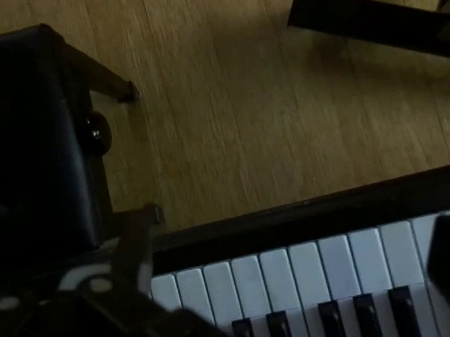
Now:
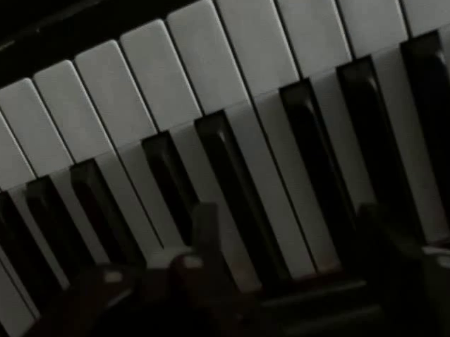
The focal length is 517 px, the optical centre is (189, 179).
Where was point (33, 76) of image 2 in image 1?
hidden
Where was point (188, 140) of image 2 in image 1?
out of view
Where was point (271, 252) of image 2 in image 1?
out of view
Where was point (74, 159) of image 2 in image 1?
out of view
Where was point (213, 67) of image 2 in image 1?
hidden
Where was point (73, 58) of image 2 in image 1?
hidden
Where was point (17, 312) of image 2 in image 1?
out of view
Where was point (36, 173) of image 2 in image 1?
out of view
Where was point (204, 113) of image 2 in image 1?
out of view
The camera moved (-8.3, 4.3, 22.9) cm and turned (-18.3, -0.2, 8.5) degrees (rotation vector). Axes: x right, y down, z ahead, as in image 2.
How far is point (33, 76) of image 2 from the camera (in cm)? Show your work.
Match in image 1: hidden, so can't triangulate
Depth ≈ 26.2 cm
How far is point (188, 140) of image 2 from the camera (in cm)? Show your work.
Match in image 1: out of view, so can't triangulate
Depth ≈ 24.8 cm
